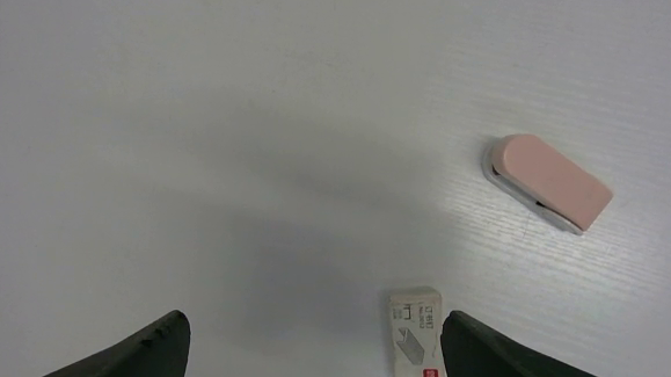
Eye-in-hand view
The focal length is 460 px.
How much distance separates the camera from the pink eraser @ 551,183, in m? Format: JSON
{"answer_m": 0.220}
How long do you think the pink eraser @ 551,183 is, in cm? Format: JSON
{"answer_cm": 6.2}
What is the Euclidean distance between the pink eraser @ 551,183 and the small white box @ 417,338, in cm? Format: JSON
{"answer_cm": 10.8}
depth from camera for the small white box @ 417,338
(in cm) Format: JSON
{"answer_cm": 26.0}
